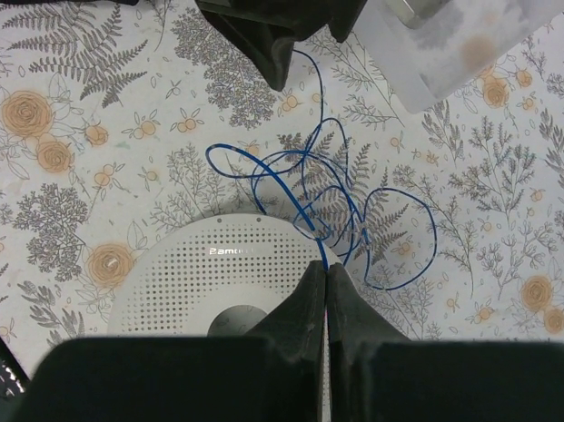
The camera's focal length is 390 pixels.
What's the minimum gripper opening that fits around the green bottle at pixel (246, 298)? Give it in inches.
This image doesn't seem to have a green bottle in it.
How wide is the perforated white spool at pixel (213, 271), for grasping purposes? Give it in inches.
2.9 inches wide.
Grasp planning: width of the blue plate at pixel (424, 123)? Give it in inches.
I don't see the blue plate anywhere in the frame.
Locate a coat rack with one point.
This photo doesn't show any coat rack.
